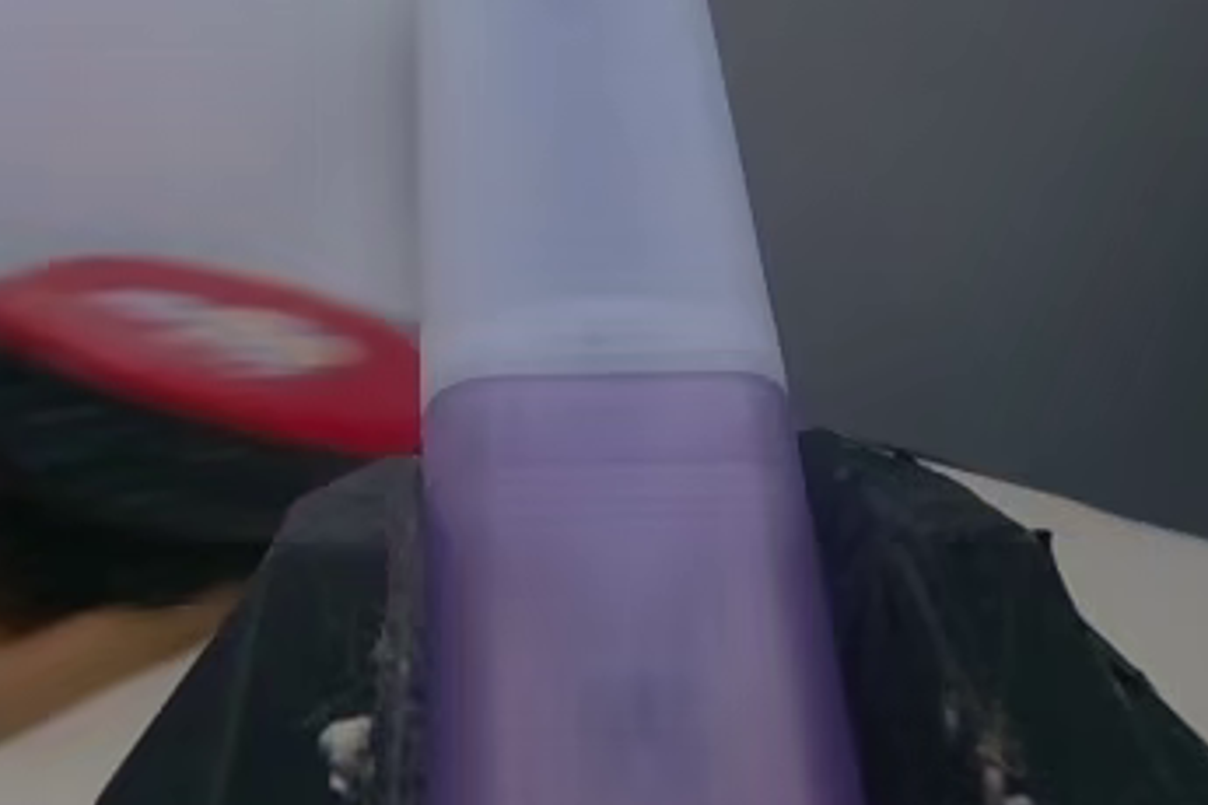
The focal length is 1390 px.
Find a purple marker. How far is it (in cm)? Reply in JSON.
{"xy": [642, 757], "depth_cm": 8.2}
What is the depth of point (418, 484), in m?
0.09
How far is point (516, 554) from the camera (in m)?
0.09
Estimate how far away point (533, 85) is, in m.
0.12
